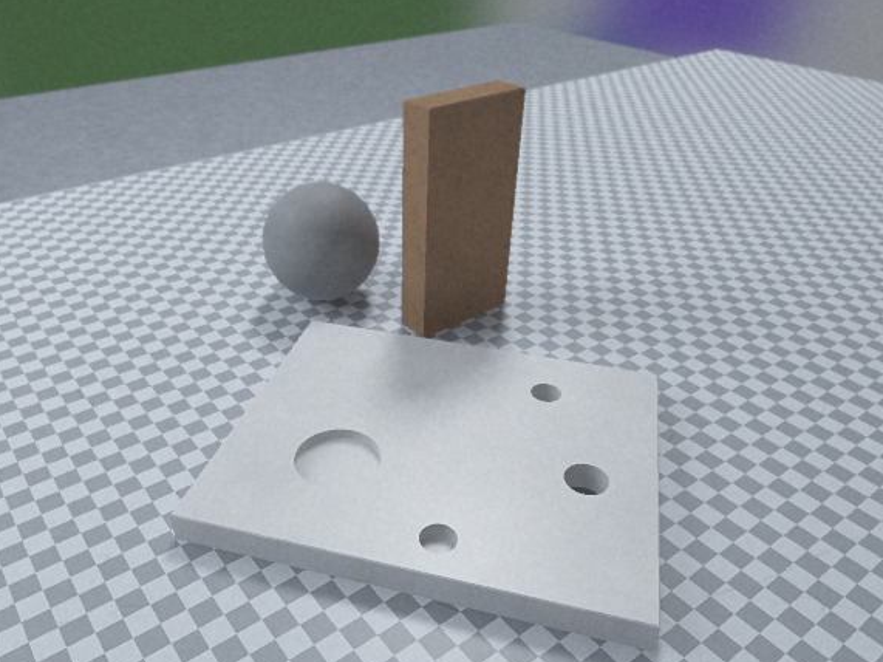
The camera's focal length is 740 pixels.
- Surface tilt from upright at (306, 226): 39 deg
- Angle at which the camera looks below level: 32 deg
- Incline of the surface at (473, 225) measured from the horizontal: 90 deg
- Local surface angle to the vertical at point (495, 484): 90 deg
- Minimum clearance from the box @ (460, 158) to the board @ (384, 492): 1.5 centimeters
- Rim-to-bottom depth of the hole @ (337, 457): 0.4 centimeters
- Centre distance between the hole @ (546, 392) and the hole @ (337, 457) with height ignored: 9.0 centimeters
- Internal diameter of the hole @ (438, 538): 1.2 centimeters
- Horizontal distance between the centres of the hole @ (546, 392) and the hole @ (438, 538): 9.0 centimeters
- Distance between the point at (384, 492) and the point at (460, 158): 14.6 centimeters
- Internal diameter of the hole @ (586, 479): 1.6 centimeters
